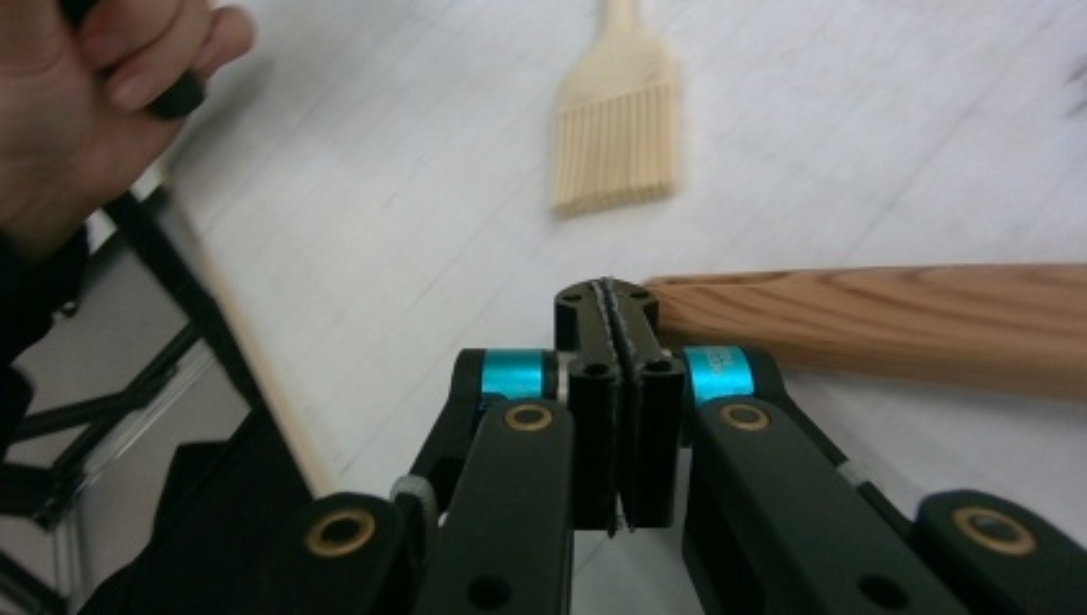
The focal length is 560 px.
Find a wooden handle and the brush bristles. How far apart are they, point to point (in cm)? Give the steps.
Wooden handle: pixel (885, 319), depth ≈ 9.0 cm
Brush bristles: pixel (619, 152), depth ≈ 13.0 cm
Offset across the image ≈ 5.4 cm
Depth offset = 13.0 - 9.0 = 4.0 cm
Total distance = sqrt(offset across the image^2 + depth offset^2) = sqrt(5.4^2 + 4.0^2) = 6.7 cm
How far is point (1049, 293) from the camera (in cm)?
8.1
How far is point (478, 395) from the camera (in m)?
0.082
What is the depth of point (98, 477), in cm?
131.8
